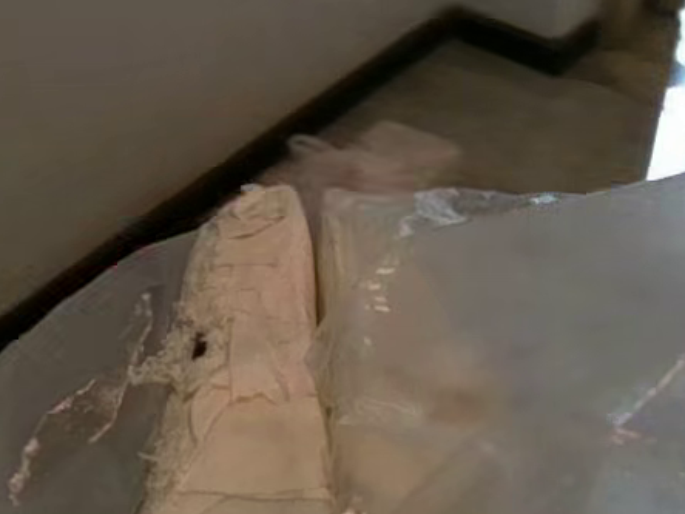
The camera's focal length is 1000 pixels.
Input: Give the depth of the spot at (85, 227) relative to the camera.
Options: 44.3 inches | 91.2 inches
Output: 44.3 inches
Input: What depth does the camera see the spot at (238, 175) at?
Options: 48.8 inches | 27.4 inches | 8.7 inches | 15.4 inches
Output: 48.8 inches
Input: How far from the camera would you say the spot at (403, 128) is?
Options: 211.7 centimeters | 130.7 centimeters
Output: 130.7 centimeters
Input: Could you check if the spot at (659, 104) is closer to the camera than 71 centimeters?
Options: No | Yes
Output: No
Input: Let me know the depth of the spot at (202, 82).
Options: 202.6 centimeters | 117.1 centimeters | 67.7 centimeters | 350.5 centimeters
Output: 117.1 centimeters
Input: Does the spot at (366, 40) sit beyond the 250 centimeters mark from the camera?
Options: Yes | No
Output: No
